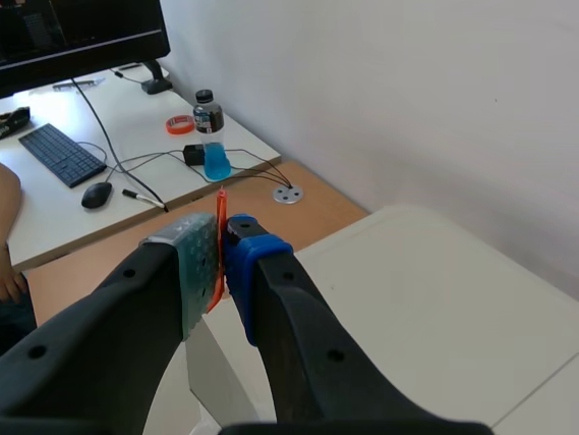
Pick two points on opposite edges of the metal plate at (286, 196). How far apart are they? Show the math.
Actual size ≈ 7.2 cm
Edge pixels: (273, 195), (302, 195)
Apparent size = 302 − 273 = 29 px
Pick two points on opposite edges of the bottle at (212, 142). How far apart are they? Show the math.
Actual size ≈ 23.0 cm
Edge pixels: (204, 89), (219, 180)
Apparent size = √((219 − 204)² + (180 − 89)²) = 92 px
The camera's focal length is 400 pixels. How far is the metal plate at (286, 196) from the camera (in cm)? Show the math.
Distance = focal length × actual size / apparent size = 400 × 7.2 / 29 = 99.3 cm
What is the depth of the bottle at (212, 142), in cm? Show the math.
Distance = focal length × actual size / apparent size = 400 × 23.0 / 92 = 100.0 cm
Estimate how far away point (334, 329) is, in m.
0.07
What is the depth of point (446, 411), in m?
0.36
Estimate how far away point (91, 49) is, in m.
1.18
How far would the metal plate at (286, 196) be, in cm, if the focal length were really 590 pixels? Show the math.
Distance = focal length × actual size / apparent size = 590 × 7.2 / 29 = 146.5 cm
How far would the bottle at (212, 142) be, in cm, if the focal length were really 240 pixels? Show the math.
Distance = focal length × actual size / apparent size = 240 × 23.0 / 92 = 60.0 cm
